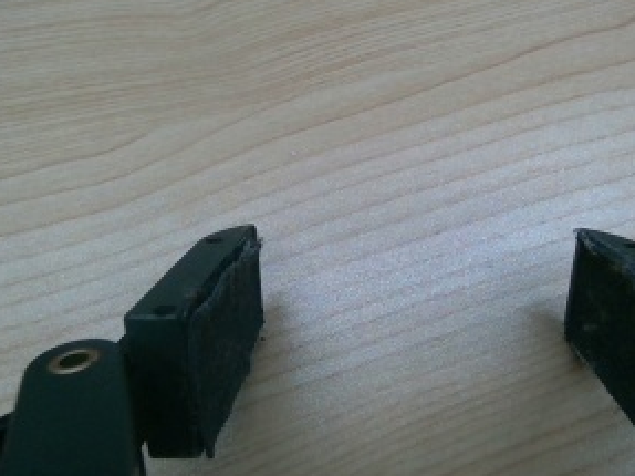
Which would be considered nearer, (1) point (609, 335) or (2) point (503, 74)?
(1) point (609, 335)

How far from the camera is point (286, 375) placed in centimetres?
10.8

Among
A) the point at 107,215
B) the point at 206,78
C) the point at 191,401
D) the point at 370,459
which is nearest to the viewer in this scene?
the point at 191,401

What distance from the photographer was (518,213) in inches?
4.75

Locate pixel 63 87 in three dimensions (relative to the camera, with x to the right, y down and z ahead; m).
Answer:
(-0.076, -0.045, 0.152)

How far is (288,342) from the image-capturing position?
112 millimetres

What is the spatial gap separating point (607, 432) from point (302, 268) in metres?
0.078

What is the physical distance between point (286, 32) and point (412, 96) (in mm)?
49

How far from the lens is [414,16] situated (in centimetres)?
15.9

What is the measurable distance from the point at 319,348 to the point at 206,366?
4.5 centimetres

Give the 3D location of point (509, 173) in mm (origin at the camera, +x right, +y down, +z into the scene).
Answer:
(53, -18, 127)

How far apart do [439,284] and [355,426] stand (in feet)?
0.125

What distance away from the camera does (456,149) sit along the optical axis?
132 millimetres

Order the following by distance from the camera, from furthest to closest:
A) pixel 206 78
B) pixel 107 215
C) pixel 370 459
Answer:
pixel 206 78, pixel 107 215, pixel 370 459

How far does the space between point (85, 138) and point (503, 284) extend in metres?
0.120

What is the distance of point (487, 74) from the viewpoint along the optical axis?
145 mm

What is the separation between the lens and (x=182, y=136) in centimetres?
14.0

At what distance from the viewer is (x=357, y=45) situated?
6.05 inches

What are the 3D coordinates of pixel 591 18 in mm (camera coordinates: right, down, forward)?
(95, -76, 155)

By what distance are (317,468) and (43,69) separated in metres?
0.141

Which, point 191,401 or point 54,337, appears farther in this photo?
point 54,337

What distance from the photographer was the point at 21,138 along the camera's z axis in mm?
143

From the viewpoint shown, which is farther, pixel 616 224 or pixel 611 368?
pixel 616 224
